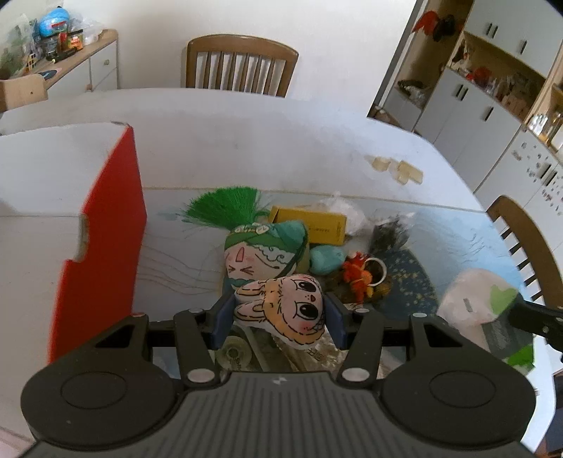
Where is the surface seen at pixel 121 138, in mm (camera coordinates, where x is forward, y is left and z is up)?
(152, 110, 67)

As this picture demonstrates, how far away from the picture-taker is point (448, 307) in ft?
0.544

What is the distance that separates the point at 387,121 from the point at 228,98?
2682 millimetres

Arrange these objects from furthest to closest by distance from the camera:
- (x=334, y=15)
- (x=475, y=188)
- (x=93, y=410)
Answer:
1. (x=475, y=188)
2. (x=334, y=15)
3. (x=93, y=410)

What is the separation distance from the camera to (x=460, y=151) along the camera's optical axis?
1789 millimetres

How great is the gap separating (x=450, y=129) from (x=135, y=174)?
8.214 ft

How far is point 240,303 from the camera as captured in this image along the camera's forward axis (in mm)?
141

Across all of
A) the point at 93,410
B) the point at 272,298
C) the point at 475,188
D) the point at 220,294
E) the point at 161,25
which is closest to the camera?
the point at 93,410

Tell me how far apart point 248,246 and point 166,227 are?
100 millimetres

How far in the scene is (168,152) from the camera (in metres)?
0.315

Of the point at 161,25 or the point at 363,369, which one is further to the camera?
the point at 161,25

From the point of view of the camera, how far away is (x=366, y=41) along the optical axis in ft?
3.059

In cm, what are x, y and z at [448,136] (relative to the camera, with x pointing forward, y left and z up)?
(189.7, -152.8, 87.6)

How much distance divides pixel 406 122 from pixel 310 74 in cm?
187.9

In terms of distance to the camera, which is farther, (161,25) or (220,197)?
(161,25)

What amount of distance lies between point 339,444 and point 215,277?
7.83 inches

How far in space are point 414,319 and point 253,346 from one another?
0.125 m

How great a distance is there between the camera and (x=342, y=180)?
1.177 ft

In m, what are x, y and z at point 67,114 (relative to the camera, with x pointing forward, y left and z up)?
(0.331, 0.393, 0.222)

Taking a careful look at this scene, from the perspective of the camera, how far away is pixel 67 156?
0.510 feet

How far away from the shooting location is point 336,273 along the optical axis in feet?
0.767

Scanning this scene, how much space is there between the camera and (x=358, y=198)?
1.128ft

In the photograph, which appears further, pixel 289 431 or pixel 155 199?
pixel 155 199
